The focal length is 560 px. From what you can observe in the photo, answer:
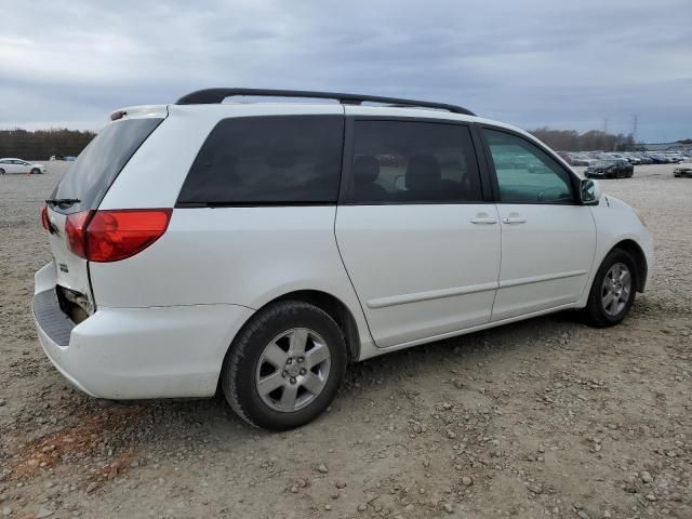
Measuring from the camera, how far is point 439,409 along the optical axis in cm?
338

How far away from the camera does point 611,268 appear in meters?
4.74

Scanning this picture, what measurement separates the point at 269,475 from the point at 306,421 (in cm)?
46

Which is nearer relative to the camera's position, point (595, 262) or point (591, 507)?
point (591, 507)

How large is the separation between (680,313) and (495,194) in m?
2.60

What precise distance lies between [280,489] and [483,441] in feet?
3.68

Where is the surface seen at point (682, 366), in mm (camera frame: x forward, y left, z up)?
(4004, -2391, -756)

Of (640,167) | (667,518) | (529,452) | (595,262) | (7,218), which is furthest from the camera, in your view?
(640,167)

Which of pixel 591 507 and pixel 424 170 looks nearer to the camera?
pixel 591 507

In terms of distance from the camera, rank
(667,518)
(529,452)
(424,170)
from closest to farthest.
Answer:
1. (667,518)
2. (529,452)
3. (424,170)

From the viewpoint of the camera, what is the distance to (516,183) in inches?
159

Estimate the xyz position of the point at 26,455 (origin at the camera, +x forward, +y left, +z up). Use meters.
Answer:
(2.86, 1.62, -1.00)

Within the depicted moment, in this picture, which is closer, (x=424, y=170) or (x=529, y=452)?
(x=529, y=452)

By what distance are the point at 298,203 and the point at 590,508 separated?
1.99 m

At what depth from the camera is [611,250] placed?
4.73 metres

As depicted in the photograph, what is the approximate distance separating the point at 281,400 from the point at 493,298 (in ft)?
5.54

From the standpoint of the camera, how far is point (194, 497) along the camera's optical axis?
256cm

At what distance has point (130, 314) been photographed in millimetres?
2576

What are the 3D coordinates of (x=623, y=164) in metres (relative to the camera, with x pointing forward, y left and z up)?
(36.78, -18.08, 6.17)

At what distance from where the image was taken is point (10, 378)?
375 cm

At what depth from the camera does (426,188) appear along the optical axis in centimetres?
353

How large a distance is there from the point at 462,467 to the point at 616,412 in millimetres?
1158

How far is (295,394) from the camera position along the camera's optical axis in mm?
3055
